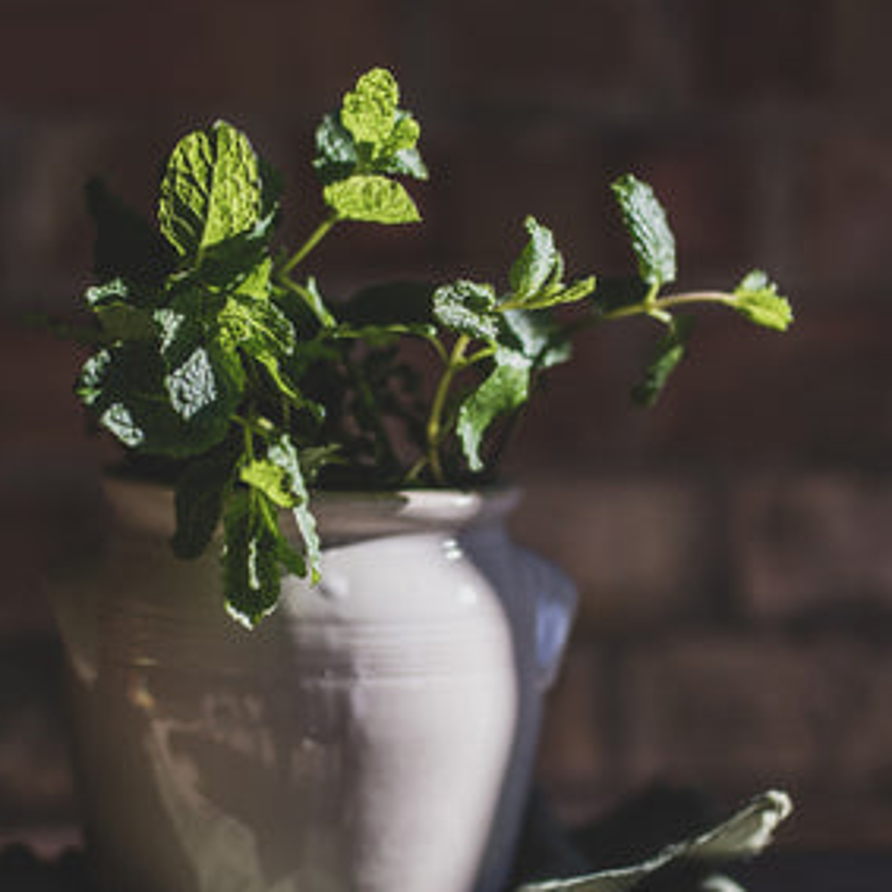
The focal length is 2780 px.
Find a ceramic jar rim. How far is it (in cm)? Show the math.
Pixel: (329, 509)
Edges: (108, 502), (509, 512)
Apparent span = sqrt((509 - 108)**2 + (512 - 502)**2) = 401 px
Real span ~ 11.8 cm
Distance = focal length * real span / apparent span = 2780 * 11.8 / 401 = 81.8 cm
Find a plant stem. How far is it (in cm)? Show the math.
Pixel: (439, 408)
Edges: (436, 483), (458, 335)
Apparent span = sqrt((458 - 436)**2 + (483 - 335)**2) = 150 px
Real span ~ 4.5 cm
Distance = focal length * real span / apparent span = 2780 * 4.5 / 150 = 83.4 cm
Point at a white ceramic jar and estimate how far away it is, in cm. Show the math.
Pixel: (310, 726)
Edges: (89, 814), (568, 625)
Apparent span = sqrt((568 - 89)**2 + (814 - 625)**2) = 515 px
Real span ~ 15.2 cm
Distance = focal length * real span / apparent span = 2780 * 15.2 / 515 = 82.1 cm
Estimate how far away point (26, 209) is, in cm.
120.2
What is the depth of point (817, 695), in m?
1.25
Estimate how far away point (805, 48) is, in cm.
122.0
